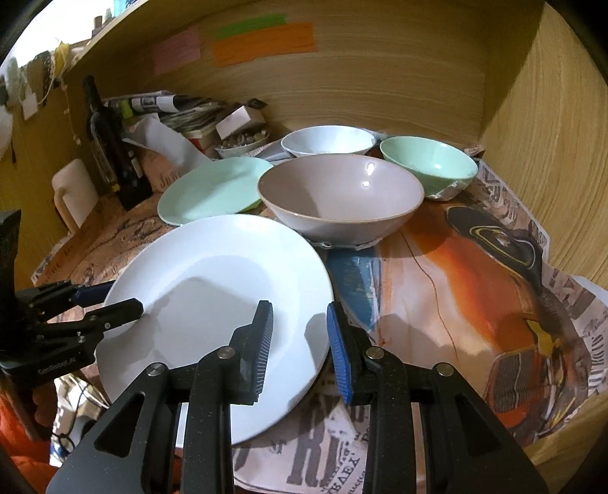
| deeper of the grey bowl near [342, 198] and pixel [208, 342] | the grey bowl near [342, 198] |
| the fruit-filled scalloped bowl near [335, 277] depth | fruit-filled scalloped bowl not visible |
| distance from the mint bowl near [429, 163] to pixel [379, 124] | 13 centimetres |
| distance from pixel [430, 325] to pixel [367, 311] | 5 centimetres |
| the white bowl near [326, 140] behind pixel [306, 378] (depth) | 26 centimetres |
